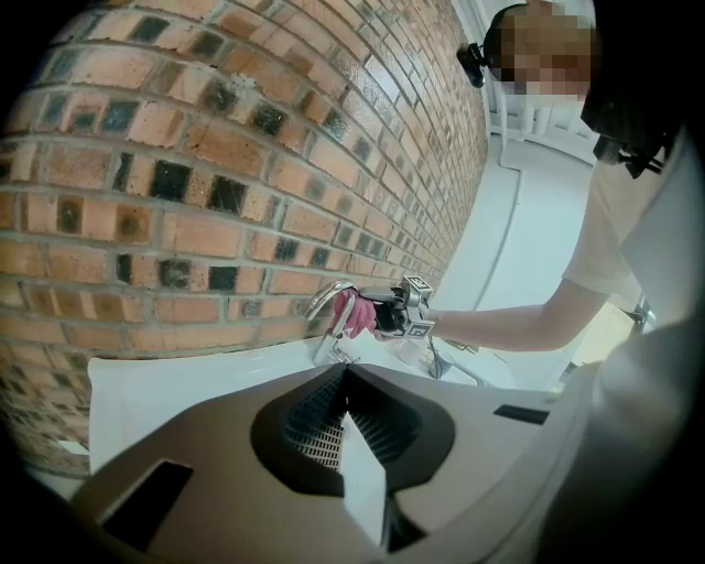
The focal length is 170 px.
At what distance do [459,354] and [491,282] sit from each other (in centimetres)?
72.8

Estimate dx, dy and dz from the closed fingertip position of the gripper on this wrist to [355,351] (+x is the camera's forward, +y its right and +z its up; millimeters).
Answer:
(429, 12, -195)

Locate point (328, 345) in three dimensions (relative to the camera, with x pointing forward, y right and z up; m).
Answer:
(0.405, -0.053, -0.169)

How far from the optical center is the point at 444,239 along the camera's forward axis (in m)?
0.954

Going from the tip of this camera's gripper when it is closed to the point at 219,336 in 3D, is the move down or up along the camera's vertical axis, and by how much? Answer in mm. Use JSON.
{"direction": "down", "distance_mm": 56}

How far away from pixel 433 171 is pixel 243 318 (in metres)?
0.742

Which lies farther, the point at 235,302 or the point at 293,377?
the point at 235,302

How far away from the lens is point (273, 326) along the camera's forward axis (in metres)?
0.344

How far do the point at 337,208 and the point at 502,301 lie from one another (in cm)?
156.9

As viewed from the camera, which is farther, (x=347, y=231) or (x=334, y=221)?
(x=347, y=231)

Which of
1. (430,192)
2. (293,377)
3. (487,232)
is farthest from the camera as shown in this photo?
(487,232)

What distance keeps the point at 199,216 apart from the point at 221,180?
0.185 feet

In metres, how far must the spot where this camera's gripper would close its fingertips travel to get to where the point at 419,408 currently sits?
0.061

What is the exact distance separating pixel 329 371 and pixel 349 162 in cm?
34.5

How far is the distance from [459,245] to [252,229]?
5.332 feet

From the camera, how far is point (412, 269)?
76.6 cm

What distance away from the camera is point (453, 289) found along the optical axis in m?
1.365

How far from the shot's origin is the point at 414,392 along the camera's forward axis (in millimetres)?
64

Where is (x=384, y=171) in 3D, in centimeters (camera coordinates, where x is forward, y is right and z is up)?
(35.8, 8.6, 26.4)

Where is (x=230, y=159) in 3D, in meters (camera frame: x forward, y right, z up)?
(0.161, -0.156, 0.158)

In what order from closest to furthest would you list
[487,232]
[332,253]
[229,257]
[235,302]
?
1. [229,257]
2. [235,302]
3. [332,253]
4. [487,232]

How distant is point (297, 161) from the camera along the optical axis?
224 mm

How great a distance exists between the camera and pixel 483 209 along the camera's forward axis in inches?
47.73

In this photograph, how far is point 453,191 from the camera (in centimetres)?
73.9

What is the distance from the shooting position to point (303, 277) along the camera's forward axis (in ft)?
1.125

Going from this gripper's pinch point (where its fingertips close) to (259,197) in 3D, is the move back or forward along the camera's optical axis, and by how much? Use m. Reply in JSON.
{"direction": "forward", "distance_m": 0.104}
